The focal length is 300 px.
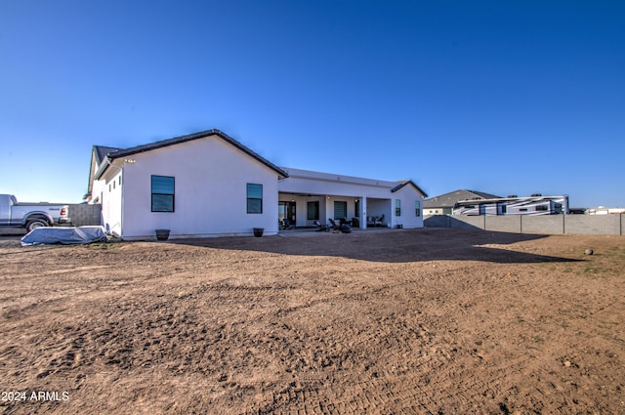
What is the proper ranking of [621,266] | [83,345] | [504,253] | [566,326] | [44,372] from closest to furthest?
[44,372], [83,345], [566,326], [621,266], [504,253]

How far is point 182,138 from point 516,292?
12.6m

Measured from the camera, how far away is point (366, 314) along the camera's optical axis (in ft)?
14.1

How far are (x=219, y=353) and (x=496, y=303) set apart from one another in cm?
455

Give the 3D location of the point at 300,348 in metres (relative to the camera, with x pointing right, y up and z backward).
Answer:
(-0.13, -1.52, -3.22)

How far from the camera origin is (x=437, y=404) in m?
2.34

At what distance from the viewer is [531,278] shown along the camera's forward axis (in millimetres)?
7078

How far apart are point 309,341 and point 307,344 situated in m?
0.08

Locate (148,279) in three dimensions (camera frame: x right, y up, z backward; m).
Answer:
(-3.32, -1.47, -6.06)

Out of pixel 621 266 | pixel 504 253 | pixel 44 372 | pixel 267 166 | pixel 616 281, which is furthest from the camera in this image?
pixel 267 166

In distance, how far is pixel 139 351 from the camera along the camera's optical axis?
10.0 feet

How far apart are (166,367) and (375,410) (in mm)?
1895

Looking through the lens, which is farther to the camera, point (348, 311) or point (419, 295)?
point (419, 295)

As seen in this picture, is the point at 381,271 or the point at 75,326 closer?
the point at 75,326

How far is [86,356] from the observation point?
289 cm

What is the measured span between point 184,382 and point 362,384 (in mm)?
1533

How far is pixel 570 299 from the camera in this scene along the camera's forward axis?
5.38 meters

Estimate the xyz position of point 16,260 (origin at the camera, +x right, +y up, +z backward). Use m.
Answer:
(-7.85, -1.40, -7.90)

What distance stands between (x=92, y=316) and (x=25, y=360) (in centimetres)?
112

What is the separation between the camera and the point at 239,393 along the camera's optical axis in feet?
7.92

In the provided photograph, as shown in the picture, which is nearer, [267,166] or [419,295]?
[419,295]

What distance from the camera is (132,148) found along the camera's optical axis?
11.6 m

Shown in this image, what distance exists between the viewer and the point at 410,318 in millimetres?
4195
